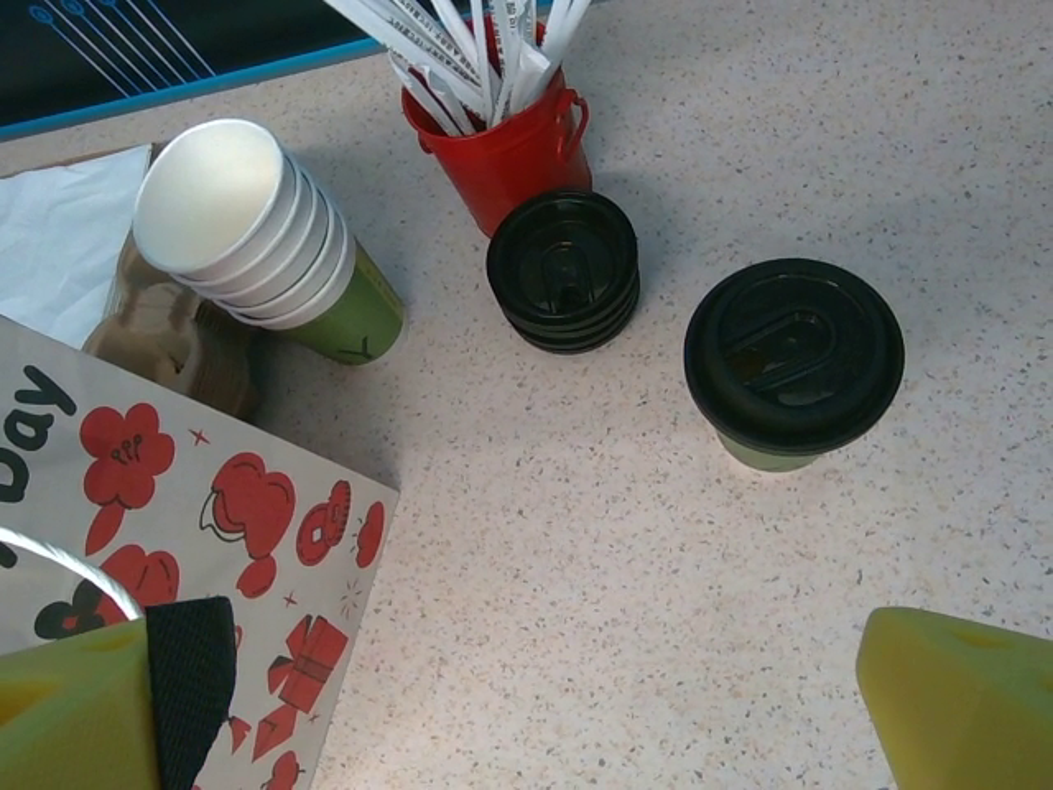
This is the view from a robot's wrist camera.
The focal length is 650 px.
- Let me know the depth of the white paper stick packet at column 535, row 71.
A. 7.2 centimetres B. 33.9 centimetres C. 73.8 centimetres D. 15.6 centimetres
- B. 33.9 centimetres
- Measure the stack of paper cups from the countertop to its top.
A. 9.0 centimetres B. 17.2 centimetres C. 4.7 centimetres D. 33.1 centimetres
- B. 17.2 centimetres
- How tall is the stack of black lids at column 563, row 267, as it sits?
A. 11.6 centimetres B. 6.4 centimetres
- B. 6.4 centimetres
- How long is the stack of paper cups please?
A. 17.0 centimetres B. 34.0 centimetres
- A. 17.0 centimetres
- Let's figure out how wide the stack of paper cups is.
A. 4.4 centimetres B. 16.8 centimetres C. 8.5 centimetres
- C. 8.5 centimetres
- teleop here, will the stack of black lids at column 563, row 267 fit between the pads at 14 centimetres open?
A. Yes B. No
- A. Yes
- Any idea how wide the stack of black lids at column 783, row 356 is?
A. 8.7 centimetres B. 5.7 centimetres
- A. 8.7 centimetres
